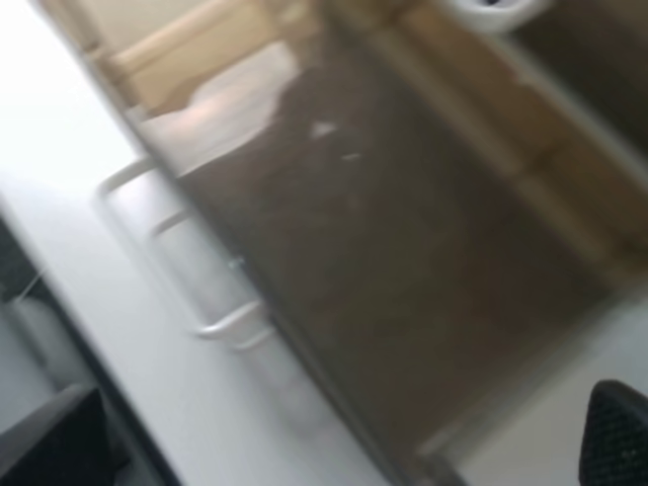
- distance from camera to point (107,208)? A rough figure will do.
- approx. 0.45 m
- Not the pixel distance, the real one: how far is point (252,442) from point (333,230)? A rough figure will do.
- approx. 0.16 m
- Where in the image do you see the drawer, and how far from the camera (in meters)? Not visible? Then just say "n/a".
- (406,252), 0.44 m
